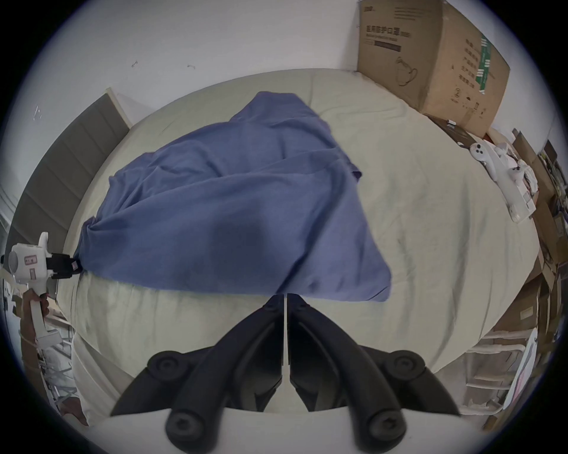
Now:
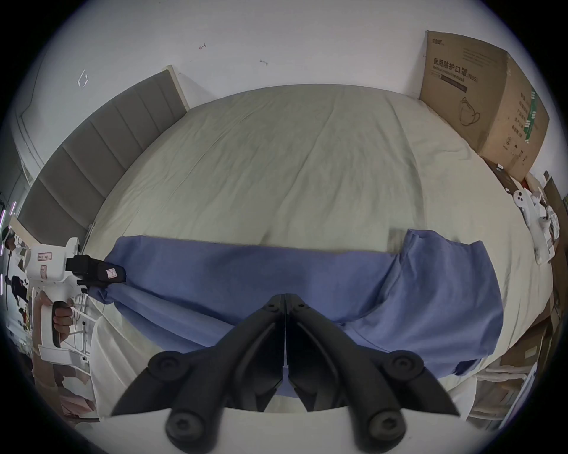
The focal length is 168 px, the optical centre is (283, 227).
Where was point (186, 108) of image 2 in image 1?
[128, 126]
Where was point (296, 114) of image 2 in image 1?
[206, 114]
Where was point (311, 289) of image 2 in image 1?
[170, 283]
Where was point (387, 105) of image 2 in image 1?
[309, 81]
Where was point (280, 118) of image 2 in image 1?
[190, 122]
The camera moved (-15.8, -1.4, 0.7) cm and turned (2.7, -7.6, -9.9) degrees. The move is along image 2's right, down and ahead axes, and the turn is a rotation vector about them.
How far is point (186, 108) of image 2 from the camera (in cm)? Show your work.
In image 1: (128, 126)
Lens distortion: too large to triangulate
Depth ≈ 82.1 cm
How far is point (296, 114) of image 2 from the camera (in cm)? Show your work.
In image 1: (206, 114)
Lens distortion: too large to triangulate
Depth ≈ 43.3 cm
